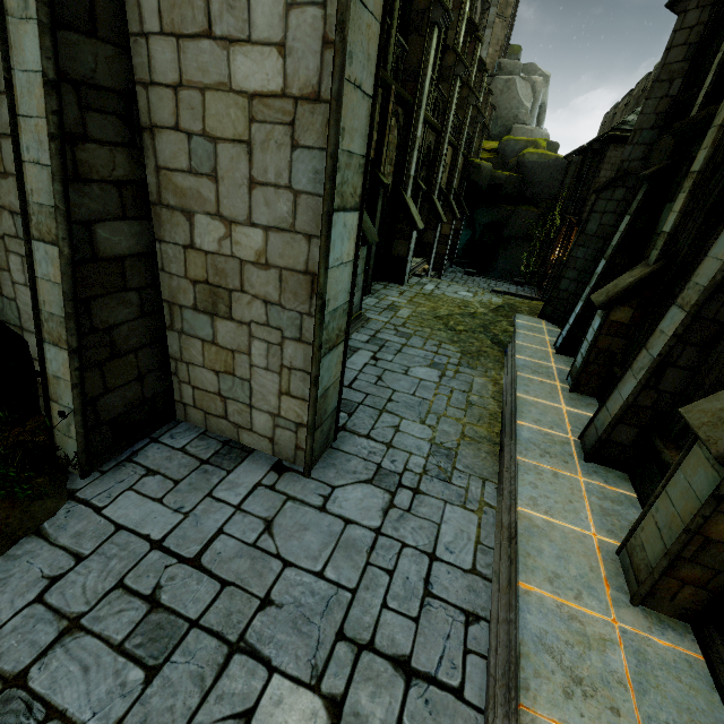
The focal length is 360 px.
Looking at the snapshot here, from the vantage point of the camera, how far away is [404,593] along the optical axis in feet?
13.0

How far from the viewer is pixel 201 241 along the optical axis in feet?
14.9

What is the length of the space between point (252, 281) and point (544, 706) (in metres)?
5.00

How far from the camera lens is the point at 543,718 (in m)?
2.90

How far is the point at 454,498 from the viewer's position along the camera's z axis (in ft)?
17.3

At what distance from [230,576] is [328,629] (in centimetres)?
118

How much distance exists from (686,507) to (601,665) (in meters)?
1.67

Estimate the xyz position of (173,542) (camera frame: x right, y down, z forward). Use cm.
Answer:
(-215, 206, 412)

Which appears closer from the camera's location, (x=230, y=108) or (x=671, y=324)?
(x=230, y=108)

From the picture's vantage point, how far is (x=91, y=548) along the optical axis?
396cm

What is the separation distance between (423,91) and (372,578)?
15.4m

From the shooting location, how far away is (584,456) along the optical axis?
19.9 ft

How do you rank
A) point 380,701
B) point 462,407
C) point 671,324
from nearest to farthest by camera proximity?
point 380,701
point 671,324
point 462,407

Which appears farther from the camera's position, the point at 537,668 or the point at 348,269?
the point at 348,269

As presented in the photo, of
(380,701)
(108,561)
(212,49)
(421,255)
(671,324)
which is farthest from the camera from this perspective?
(421,255)

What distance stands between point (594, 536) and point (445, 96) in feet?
65.3

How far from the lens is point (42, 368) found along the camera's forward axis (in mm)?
4422

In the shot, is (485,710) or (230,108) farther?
(230,108)

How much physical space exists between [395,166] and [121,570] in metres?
14.6

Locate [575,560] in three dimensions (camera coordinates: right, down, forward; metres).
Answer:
(2.50, 2.33, 4.24)

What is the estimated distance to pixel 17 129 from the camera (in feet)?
11.8

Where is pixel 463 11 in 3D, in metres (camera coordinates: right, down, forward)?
(4.61, -15.93, 16.47)

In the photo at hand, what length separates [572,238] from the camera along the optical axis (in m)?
22.6
